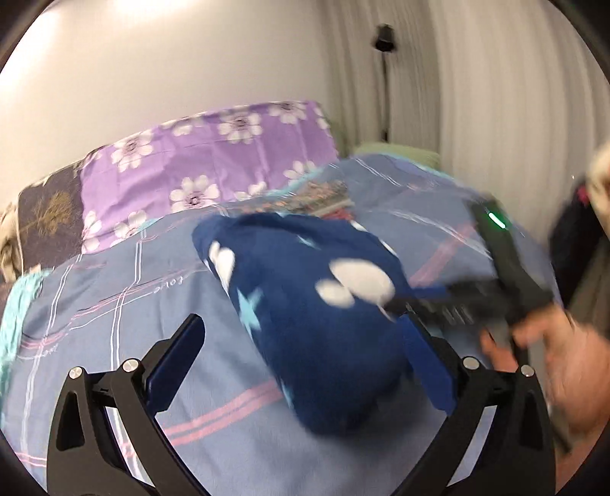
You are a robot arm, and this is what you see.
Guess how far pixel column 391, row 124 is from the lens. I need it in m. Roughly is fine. Relative to the camera, pixel column 391, row 124 sits at a depth of 1.17m.
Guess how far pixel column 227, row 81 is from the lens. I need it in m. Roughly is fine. Relative to the camera, pixel column 227, row 81 sits at a depth of 1.06m.
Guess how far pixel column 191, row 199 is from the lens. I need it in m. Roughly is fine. Relative to the camera, pixel column 191, row 199 sits at a depth of 0.98m.
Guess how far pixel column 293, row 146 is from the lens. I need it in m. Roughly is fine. Relative to the camera, pixel column 293, row 146 sits at a depth of 1.21m.
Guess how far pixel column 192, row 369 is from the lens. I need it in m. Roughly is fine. Relative to the camera, pixel column 192, row 369 sits at a depth of 0.23m.
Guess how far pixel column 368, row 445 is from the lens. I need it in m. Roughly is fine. Relative to the camera, pixel column 368, row 445 sits at a depth of 0.15m.
